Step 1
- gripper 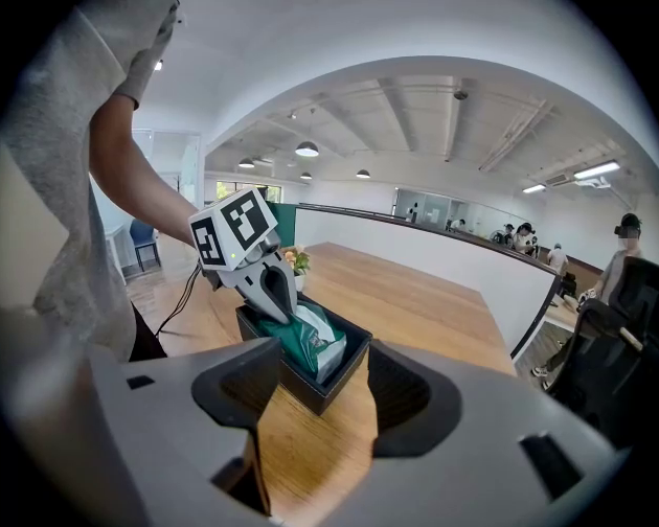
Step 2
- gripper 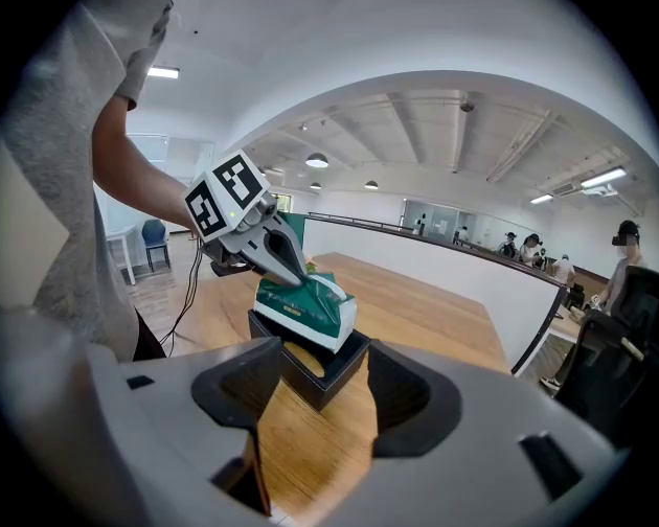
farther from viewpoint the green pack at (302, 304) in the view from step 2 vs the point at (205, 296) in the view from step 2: point at (205, 296) in the view from step 2
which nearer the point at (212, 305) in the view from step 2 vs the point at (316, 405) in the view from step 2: point at (316, 405) in the view from step 2
